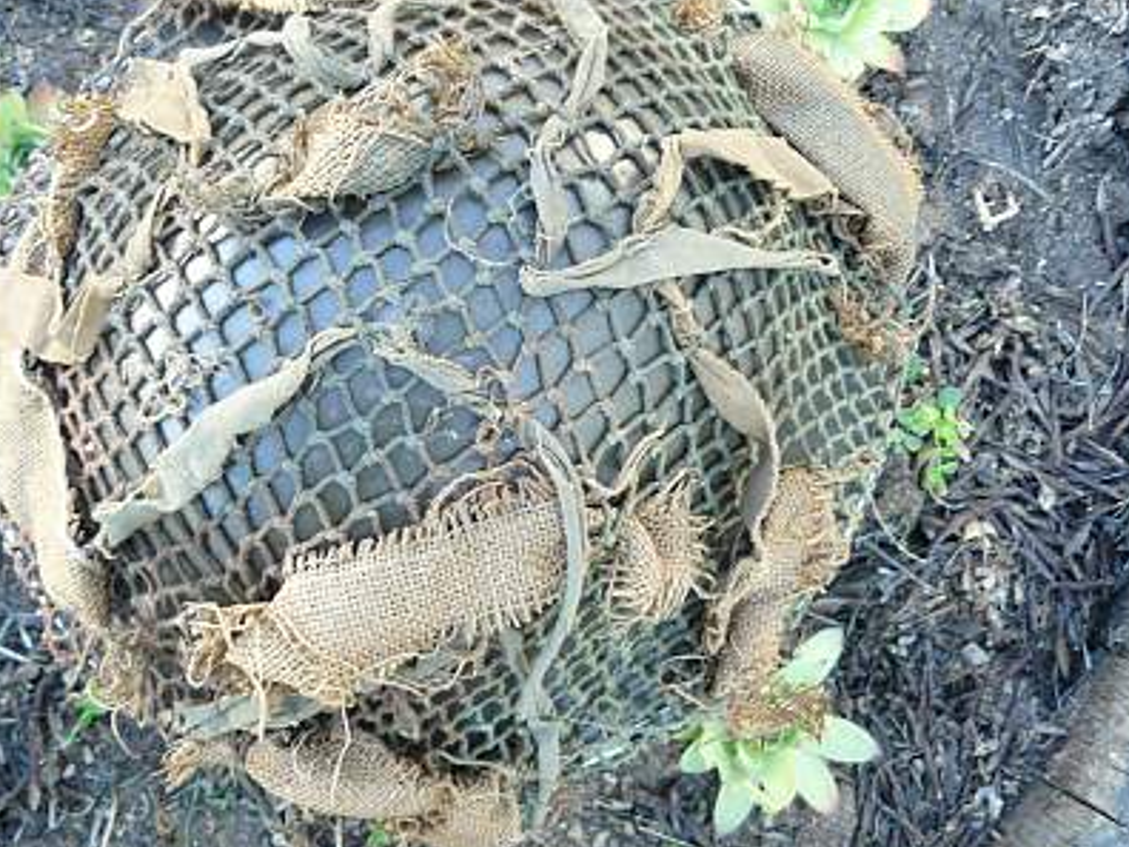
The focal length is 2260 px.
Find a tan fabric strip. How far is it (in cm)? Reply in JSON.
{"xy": [563, 617], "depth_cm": 65.7}
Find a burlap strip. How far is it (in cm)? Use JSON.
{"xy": [386, 600], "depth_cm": 65.1}
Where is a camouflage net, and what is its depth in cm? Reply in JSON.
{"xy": [440, 355], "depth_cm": 67.6}
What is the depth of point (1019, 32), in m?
0.987
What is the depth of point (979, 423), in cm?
96.8
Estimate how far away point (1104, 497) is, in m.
0.957
